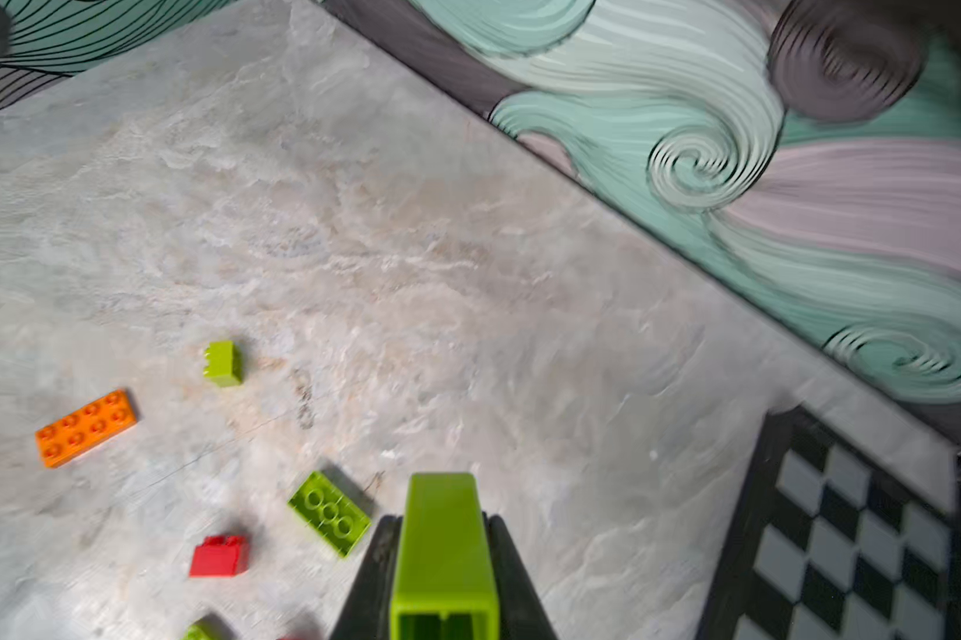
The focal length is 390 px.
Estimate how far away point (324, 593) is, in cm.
31.7
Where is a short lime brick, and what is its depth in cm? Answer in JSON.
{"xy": [222, 354], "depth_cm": 35.6}
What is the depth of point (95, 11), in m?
0.52
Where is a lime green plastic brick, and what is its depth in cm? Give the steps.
Location: (443, 594)
Edges: (395, 569), (492, 569)
Span in the image = 492 − 395 = 97 px
True span ≈ 1.7 cm
Depth = focal length × true span ÷ span in the image = 390 × 1.7 ÷ 97 = 6.8 cm
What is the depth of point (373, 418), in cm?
38.0
